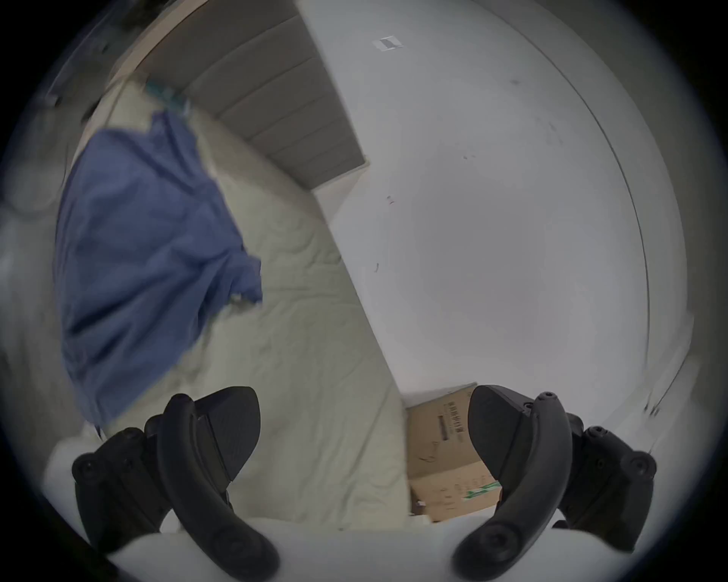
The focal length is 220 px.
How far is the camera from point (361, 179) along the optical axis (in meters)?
1.161

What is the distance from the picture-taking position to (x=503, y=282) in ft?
3.639

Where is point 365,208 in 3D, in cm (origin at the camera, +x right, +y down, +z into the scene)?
(0.6, -48.1, 118.3)

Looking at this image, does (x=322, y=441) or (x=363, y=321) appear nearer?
(x=322, y=441)

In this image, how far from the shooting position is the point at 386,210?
3.831 feet

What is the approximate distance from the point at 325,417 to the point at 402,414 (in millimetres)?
769

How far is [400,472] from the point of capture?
2.144 feet

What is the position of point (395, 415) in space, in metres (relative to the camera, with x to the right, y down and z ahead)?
(0.149, 0.592, 0.923)

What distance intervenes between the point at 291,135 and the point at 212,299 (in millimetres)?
694

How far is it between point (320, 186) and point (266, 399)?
1161 millimetres

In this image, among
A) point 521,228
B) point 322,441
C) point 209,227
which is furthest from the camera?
point 521,228

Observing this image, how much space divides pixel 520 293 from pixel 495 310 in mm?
196

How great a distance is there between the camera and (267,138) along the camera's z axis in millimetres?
584

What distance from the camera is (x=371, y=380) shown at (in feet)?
2.753

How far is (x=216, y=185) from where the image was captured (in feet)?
1.119

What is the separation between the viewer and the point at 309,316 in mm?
586

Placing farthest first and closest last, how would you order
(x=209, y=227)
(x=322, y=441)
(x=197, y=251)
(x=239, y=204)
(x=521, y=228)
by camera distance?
(x=521, y=228), (x=239, y=204), (x=322, y=441), (x=209, y=227), (x=197, y=251)

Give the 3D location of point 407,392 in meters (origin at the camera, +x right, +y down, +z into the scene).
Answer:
(0.280, 0.655, 1.287)

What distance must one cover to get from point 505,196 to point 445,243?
50.3 cm

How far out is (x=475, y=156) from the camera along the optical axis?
102.7 cm

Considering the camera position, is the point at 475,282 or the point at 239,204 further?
the point at 475,282

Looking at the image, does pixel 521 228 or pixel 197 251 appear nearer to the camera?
pixel 197 251

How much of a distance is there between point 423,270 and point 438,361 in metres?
0.564
